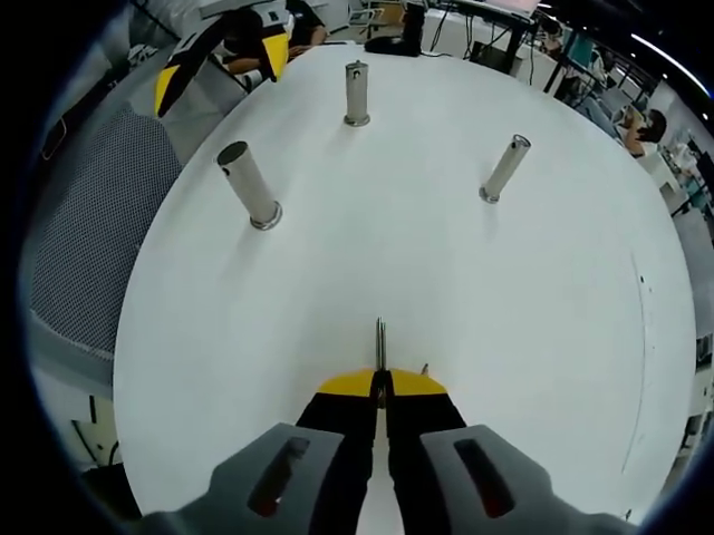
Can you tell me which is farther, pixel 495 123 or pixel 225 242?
pixel 495 123

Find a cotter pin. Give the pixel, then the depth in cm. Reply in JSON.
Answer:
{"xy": [379, 341], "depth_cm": 13.0}

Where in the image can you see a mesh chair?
(89, 201)

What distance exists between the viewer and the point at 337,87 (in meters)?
0.24

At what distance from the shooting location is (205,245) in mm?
150

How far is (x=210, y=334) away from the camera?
0.414 ft

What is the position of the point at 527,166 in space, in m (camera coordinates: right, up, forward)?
(0.169, 0.112, 0.197)

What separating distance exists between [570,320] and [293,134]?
0.30m

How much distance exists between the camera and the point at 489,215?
0.17 m

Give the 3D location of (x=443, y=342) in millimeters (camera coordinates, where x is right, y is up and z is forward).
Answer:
(43, -44, 131)

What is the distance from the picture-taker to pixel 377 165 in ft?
0.59

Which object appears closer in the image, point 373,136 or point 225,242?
point 225,242

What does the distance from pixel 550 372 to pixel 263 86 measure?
19.09 inches

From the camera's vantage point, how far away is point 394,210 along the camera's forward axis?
165 mm

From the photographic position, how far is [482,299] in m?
0.14

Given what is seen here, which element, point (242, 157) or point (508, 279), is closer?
point (242, 157)

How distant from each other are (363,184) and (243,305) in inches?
4.84

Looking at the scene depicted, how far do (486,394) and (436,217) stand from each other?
0.13m

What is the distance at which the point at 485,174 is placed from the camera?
0.19m
